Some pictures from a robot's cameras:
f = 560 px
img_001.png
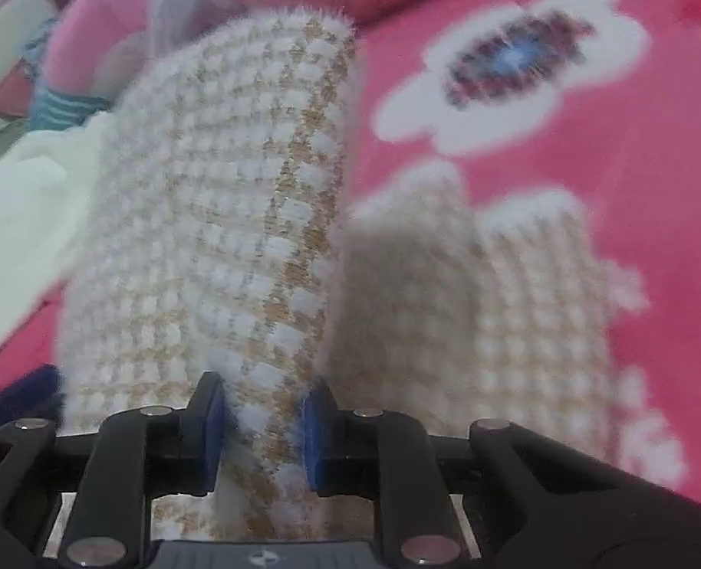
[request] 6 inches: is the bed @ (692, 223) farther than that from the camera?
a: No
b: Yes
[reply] b: Yes
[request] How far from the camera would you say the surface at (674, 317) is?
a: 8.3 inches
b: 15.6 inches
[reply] a: 8.3 inches
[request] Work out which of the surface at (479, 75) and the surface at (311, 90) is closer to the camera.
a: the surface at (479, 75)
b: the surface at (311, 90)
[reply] b: the surface at (311, 90)
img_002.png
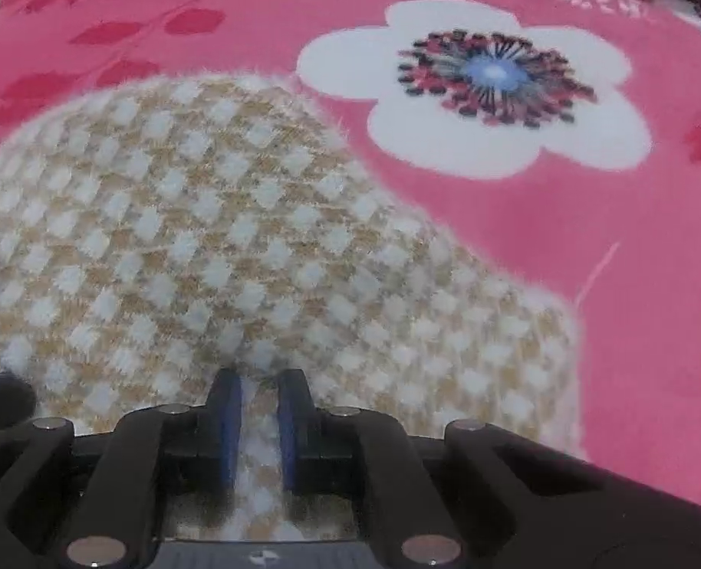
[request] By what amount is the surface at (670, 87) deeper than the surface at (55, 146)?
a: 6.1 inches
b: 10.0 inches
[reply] b: 10.0 inches
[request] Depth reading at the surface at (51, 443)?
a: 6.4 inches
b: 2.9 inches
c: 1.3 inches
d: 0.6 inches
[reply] b: 2.9 inches
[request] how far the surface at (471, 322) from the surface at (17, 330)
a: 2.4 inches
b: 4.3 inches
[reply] b: 4.3 inches
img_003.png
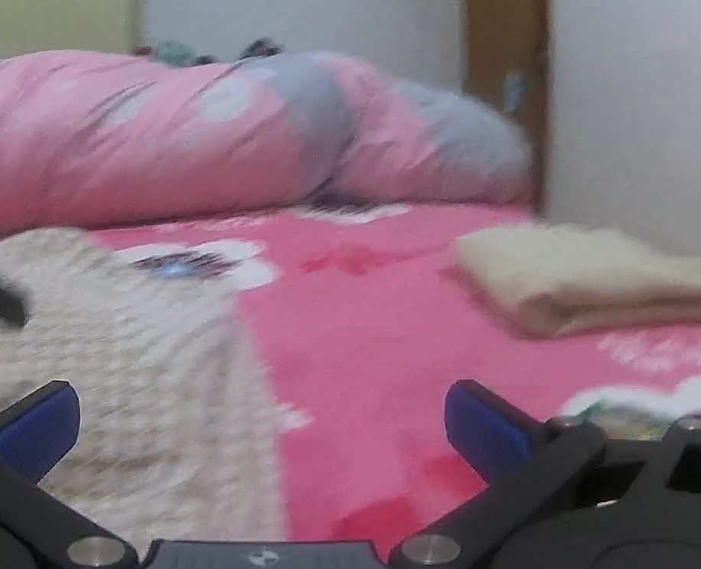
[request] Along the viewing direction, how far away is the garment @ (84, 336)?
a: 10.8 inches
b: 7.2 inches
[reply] a: 10.8 inches
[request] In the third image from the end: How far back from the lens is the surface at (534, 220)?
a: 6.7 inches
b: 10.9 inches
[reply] b: 10.9 inches
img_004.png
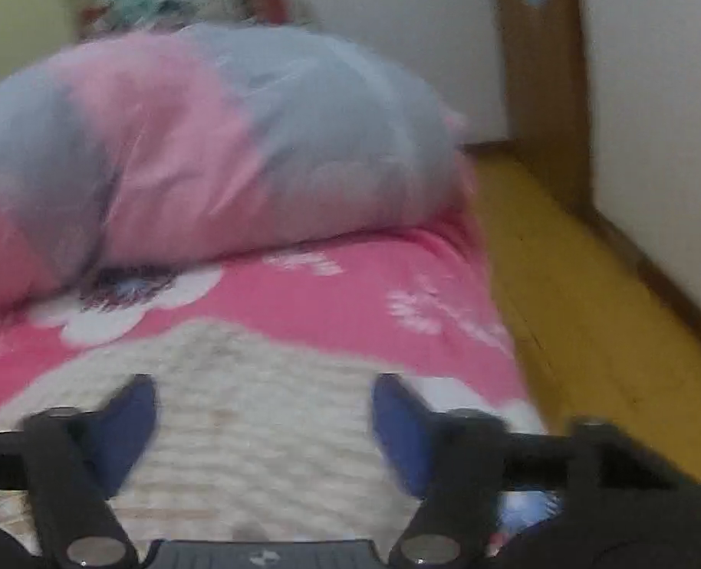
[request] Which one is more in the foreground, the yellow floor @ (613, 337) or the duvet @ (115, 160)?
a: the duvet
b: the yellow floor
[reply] a: the duvet
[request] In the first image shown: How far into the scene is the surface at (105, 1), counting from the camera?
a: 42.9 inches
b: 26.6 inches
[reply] b: 26.6 inches
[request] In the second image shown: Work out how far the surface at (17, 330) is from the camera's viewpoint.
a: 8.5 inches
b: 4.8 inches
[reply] b: 4.8 inches
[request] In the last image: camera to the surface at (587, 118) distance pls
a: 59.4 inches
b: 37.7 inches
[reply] a: 59.4 inches
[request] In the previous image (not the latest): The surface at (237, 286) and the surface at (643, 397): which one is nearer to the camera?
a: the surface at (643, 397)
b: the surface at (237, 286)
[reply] a: the surface at (643, 397)
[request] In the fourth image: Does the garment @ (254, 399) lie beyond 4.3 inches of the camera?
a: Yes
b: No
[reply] a: Yes
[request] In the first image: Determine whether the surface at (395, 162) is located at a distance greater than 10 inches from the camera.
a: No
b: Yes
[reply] b: Yes
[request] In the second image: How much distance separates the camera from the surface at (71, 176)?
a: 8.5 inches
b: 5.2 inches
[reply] b: 5.2 inches
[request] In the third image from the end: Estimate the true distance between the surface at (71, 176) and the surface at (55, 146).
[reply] 0.5 inches.
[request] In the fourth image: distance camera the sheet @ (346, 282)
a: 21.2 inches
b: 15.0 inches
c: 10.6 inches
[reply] a: 21.2 inches
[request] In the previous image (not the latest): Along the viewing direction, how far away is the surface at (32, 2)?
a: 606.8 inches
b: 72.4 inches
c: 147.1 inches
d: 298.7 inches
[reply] b: 72.4 inches
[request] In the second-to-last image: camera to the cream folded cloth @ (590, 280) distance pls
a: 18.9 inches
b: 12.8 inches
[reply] a: 18.9 inches
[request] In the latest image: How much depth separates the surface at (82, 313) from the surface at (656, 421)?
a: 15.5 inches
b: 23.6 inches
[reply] a: 15.5 inches
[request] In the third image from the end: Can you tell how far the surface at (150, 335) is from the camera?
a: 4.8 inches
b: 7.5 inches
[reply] a: 4.8 inches
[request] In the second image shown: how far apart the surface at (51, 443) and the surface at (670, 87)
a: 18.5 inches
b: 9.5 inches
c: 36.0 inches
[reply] a: 18.5 inches
